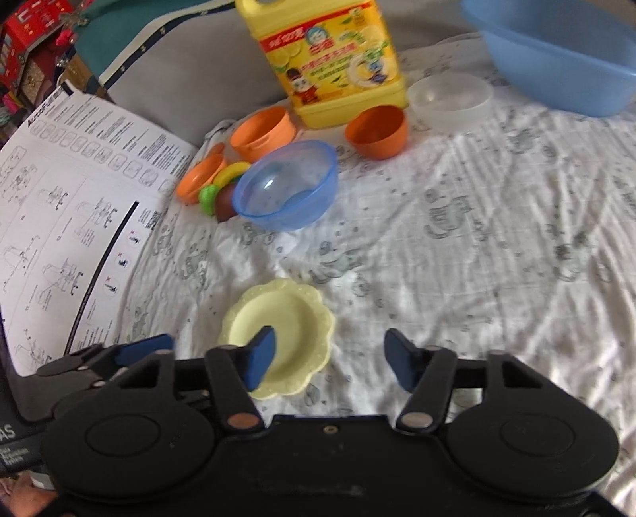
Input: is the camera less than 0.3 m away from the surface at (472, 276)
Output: yes
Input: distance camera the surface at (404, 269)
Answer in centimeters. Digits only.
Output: 21.6
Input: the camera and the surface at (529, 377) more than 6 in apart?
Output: no
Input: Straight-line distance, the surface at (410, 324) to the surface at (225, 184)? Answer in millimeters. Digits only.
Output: 293
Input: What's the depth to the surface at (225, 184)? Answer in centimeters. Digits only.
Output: 36.2
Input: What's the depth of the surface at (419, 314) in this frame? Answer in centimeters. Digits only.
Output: 19.3
